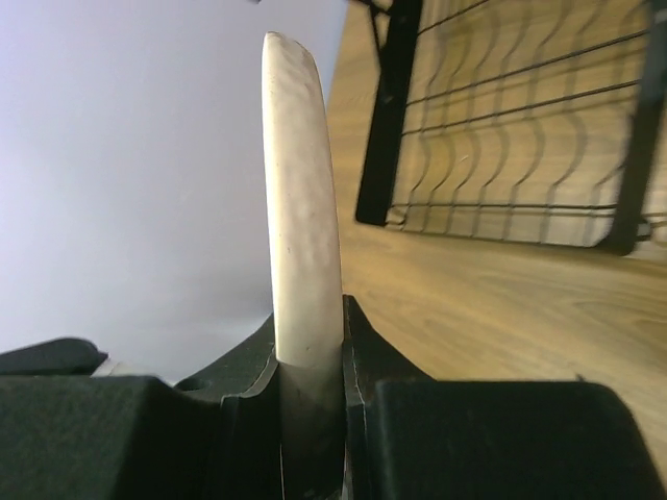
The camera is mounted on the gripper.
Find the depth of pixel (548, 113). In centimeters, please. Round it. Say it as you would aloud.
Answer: thirty-five centimetres
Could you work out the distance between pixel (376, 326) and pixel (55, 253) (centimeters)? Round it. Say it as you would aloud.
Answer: fifty-one centimetres
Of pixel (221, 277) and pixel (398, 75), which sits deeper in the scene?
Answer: pixel (221, 277)
